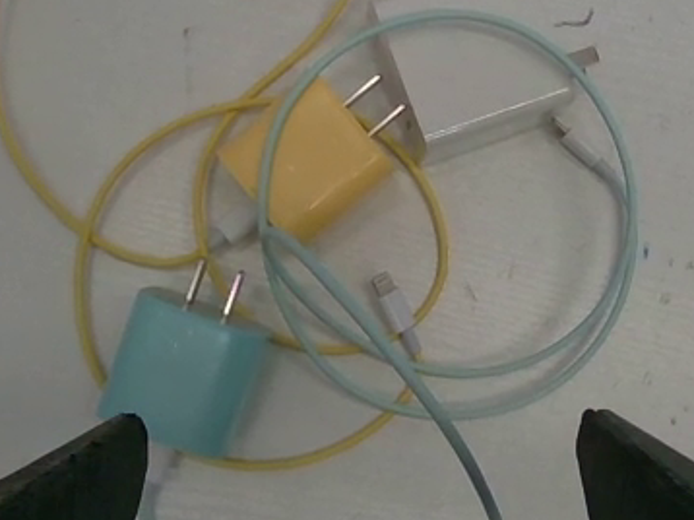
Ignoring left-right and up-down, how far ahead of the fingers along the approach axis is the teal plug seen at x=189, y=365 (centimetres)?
Approx. 5.8 cm.
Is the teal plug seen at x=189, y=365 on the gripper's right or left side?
Left.
